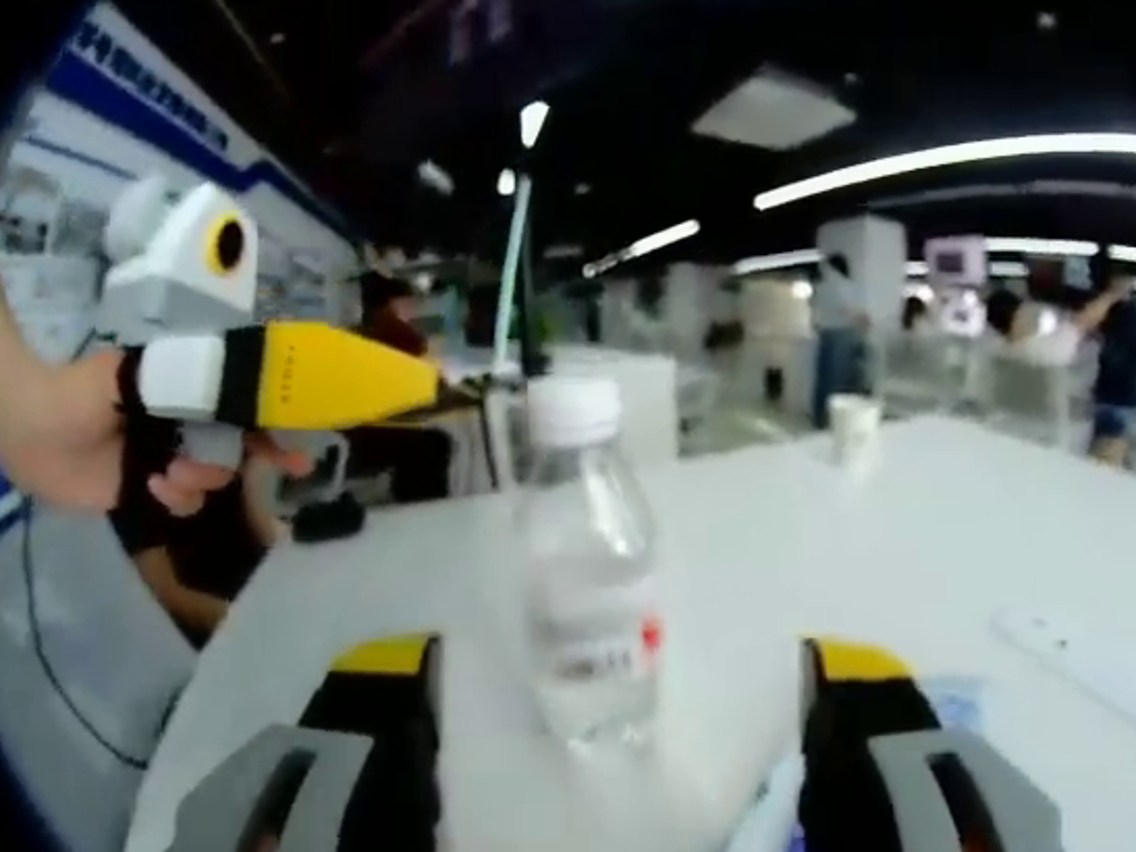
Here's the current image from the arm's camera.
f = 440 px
Ignoring perspective, the bigger of the cap at (574, 408) and the bottle is the bottle.
To get to the spot where the cap at (574, 408) is, the bottle at (582, 520) should go, by the camera's axes, 0.2 centimetres left, 3.8 centimetres up and 0.6 centimetres back.
